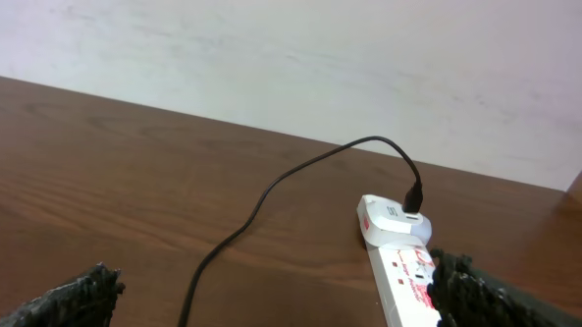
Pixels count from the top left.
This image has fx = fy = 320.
Operator: What's the along-axis gap between the gripper tips and the power strip? Roughly is fine. Tell me briefly.
Robot: Estimated 205mm.
Operator: so is the power strip left of the tool tip or what
Write 1 for yes and 0 for no.
Robot: 0
